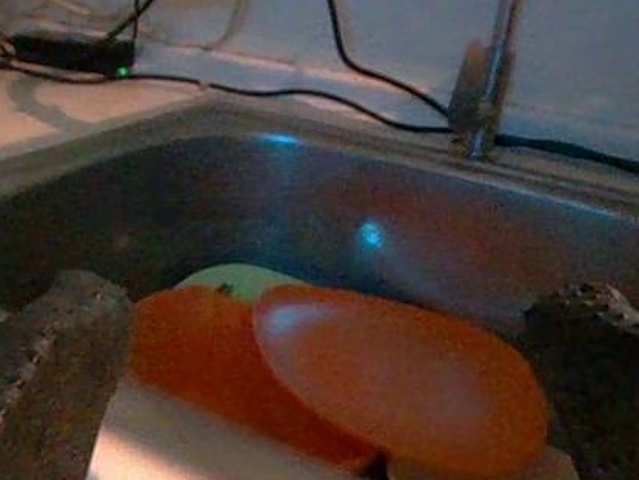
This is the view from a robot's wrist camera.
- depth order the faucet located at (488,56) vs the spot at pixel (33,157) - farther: the faucet located at (488,56)
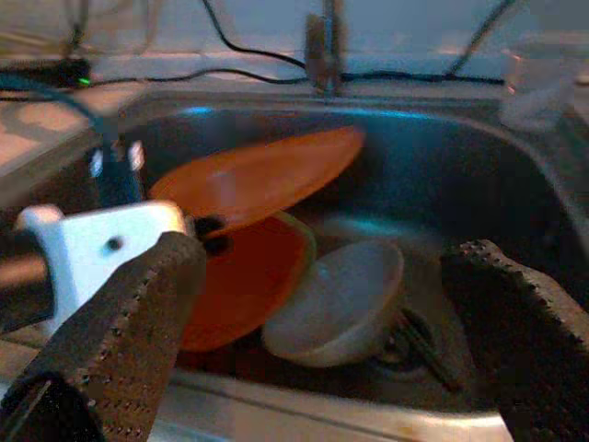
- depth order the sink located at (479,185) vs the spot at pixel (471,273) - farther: the sink located at (479,185)
